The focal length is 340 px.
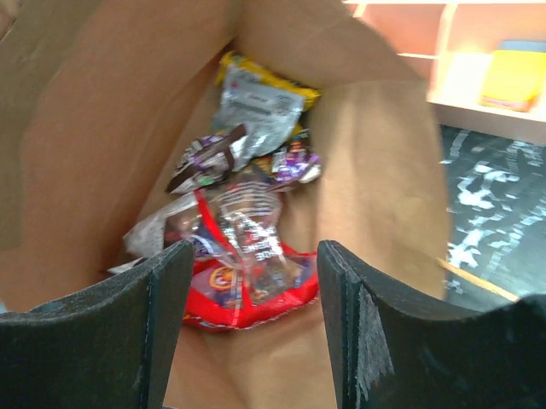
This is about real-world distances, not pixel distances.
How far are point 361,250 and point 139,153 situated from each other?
9.36 inches

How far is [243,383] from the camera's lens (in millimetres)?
266

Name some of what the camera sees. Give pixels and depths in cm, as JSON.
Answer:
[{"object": "shiny red bag", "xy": [248, 294], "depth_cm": 28.5}, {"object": "dark brown pack", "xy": [209, 157], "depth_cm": 33.5}, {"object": "purple pack", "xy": [294, 163], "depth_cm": 33.5}, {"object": "silvery wrapper", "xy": [257, 106], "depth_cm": 37.4}]

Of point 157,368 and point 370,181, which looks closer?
point 157,368

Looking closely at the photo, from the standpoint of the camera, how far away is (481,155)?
30.4 centimetres

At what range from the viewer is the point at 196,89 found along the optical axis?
0.360 m

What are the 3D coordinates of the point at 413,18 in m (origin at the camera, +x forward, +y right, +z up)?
(0.294, 0.124, 0.168)

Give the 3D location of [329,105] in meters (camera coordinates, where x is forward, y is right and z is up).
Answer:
(0.330, 0.055, 0.101)

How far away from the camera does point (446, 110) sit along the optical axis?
0.982 ft

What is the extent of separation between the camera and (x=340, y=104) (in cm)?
30.7

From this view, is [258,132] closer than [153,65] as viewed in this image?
No

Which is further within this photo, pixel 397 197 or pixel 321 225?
pixel 321 225

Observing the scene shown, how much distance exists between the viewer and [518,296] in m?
0.263

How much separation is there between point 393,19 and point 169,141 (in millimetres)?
257

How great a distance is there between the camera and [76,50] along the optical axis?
0.730 feet

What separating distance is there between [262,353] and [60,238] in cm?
20.3

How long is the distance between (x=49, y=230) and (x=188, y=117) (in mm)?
183

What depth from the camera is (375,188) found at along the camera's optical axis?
0.274m
